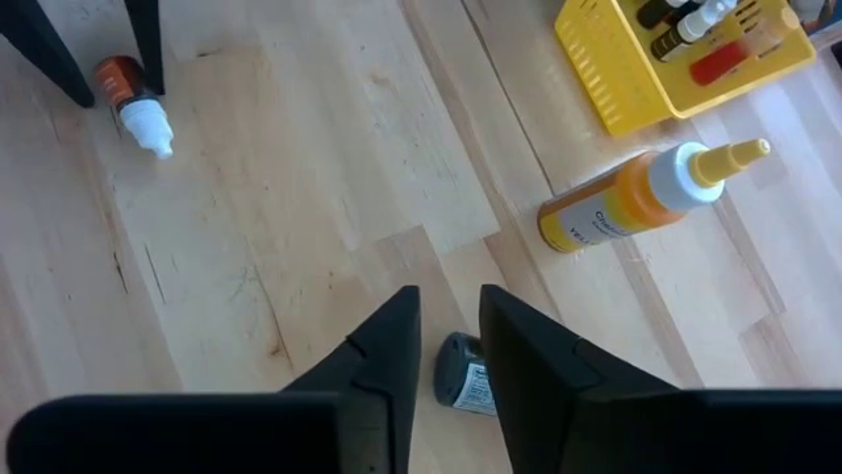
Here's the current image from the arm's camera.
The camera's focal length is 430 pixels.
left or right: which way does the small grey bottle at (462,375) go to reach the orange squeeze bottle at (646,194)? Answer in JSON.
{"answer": "right"}
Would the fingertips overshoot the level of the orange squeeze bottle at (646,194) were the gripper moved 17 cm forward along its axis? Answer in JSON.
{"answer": true}
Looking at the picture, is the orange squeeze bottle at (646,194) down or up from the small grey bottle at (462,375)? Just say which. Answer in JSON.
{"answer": "up"}
